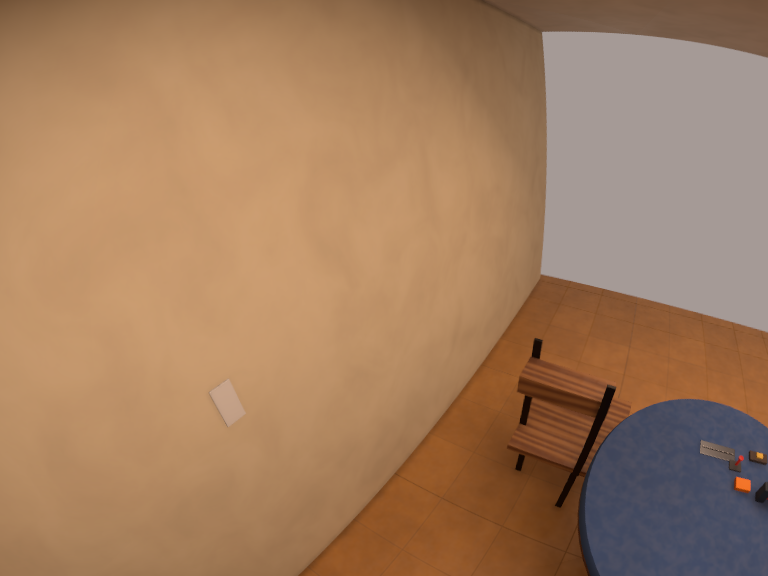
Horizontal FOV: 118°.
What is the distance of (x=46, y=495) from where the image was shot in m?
0.590

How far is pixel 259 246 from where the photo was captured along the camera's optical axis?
3.470ft

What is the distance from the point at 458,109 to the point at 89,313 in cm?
183.9

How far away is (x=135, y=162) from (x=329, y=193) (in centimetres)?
66.0

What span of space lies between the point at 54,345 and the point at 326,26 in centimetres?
121.3

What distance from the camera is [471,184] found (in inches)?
81.89

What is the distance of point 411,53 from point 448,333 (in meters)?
1.582

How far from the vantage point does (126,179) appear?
0.696m

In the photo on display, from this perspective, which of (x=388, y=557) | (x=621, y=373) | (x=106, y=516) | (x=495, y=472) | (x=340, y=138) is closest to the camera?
(x=106, y=516)

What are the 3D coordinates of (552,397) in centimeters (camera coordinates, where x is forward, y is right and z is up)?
(142.4, 71.1, -46.2)

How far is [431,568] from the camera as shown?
61.66 inches

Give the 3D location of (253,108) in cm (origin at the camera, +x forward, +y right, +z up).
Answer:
(91.7, -36.4, 50.0)

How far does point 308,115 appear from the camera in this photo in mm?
1075

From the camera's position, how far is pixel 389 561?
1629mm

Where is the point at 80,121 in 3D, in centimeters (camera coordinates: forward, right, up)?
(56.5, -65.8, 36.1)

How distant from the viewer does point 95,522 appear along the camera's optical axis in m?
0.710

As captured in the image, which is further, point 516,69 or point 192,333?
point 516,69

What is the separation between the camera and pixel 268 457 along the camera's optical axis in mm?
1259

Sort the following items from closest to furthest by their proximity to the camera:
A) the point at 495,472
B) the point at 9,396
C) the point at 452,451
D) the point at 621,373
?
the point at 9,396, the point at 495,472, the point at 452,451, the point at 621,373

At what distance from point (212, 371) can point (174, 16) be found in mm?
982

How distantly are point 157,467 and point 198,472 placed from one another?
159 millimetres

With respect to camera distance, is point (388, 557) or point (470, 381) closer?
point (388, 557)
